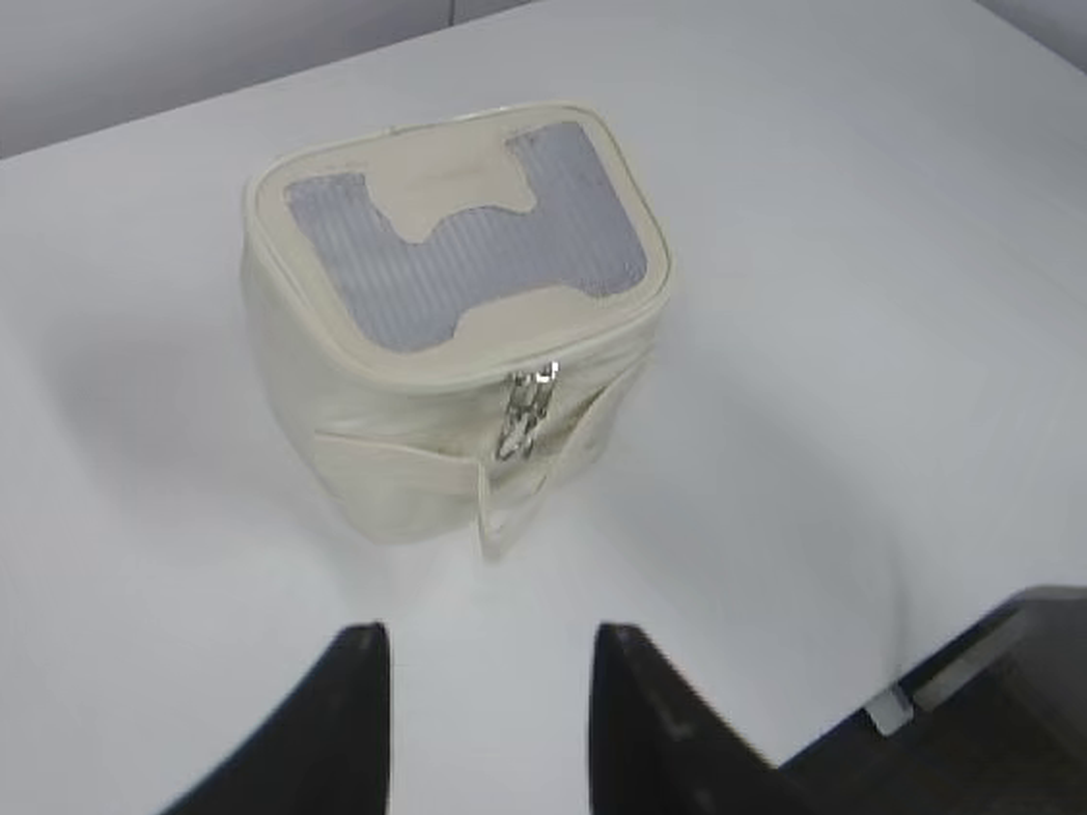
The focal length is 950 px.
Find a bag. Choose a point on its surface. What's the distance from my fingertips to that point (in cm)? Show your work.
Where the fingertips would meet: at (490, 712), depth ≈ 12.0 cm
Bag: at (458, 281), depth ≈ 40.1 cm
Forward = object depth − fingertip depth = 40.1 − 12.0 = 28.1 cm
Right of the fingertips ≈ -0.7 cm
Down from the fingertips ≈ -9.9 cm
Straight-line distance = √(forward² + right² + down²) = √(28.1² + (-0.7)² + (-9.9)²) = 29.8 cm
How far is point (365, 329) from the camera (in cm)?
38.0
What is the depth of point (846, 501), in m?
0.515
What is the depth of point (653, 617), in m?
0.467
